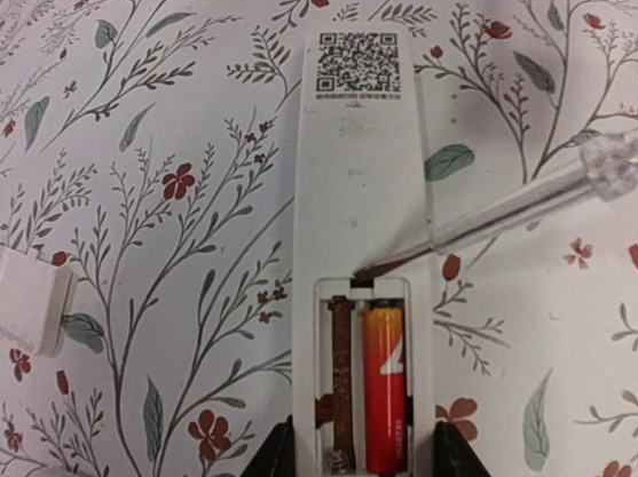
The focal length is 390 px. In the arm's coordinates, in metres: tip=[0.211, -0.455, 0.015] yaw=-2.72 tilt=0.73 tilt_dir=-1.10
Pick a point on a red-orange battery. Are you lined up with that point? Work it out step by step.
Red-orange battery: pixel (385, 419)
Going straight down, the gripper lands at: (365, 440)
Offset right in the image ≈ 0.006 m
Offset up in the image ≈ 0.007 m
Image right, in the arm's axes = (cos(yaw), sin(yaw)) = (cos(-2.72), sin(-2.72)) = (-0.912, -0.409)
Image up, in the arm's axes = (-sin(yaw), cos(yaw)) = (0.409, -0.912)
Move = offset right × image right + offset up × image up = 0.006 × (-0.912, -0.409) + 0.007 × (0.409, -0.912) = (-0.003, -0.009) m
New position = tip + move = (0.211, -0.455) + (-0.003, -0.009) = (0.208, -0.464) m
Distance to move = √((-0.003)² + (-0.009)²) = 0.009 m
Lined up (within 0.02 m)? 0.009 < 0.02, so yes
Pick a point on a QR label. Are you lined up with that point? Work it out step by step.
QR label: pixel (357, 62)
Going straight down, the gripper lands at: (365, 440)
Offset right in the image ≈ -0.001 m
Offset up in the image ≈ 0.109 m
Image right, in the arm's axes = (cos(yaw), sin(yaw)) = (cos(-2.72), sin(-2.72)) = (-0.912, -0.409)
Image up, in the arm's axes = (-sin(yaw), cos(yaw)) = (0.409, -0.912)
Move = offset right × image right + offset up × image up = -0.001 × (-0.912, -0.409) + 0.109 × (0.409, -0.912) = (0.045, -0.099) m
New position = tip + move = (0.211, -0.455) + (0.045, -0.099) = (0.256, -0.554) m
Distance to move = √(0.045² + (-0.099)²) = 0.109 m
Lined up (within 0.02 m)? 0.109 ≥ 0.02, so no
